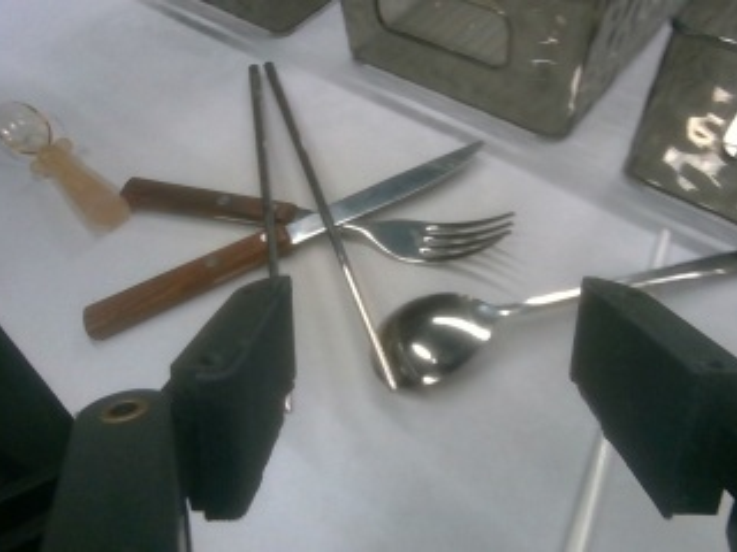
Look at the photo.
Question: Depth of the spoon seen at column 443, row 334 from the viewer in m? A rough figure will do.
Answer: 0.20 m.

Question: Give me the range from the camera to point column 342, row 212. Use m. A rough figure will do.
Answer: 0.24 m.

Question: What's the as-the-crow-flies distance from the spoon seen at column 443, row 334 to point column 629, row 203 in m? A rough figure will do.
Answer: 0.11 m.

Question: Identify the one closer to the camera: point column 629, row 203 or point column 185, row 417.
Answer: Point column 185, row 417.

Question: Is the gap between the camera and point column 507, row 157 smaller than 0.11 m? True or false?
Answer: False.

